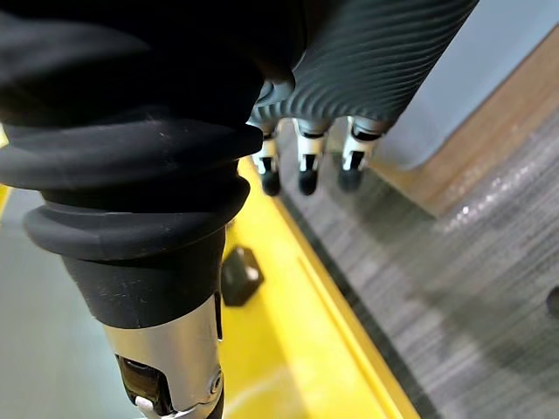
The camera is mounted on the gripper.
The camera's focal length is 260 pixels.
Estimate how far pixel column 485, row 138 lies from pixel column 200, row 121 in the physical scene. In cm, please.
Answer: 45.1 cm.
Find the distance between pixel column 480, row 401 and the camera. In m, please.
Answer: 0.434 m.
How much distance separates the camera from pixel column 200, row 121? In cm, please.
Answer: 5.3 cm.
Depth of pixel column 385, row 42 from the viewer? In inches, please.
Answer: 2.5 in.
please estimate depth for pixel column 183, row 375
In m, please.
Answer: 0.078 m.
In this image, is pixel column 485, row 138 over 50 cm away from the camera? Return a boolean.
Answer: False
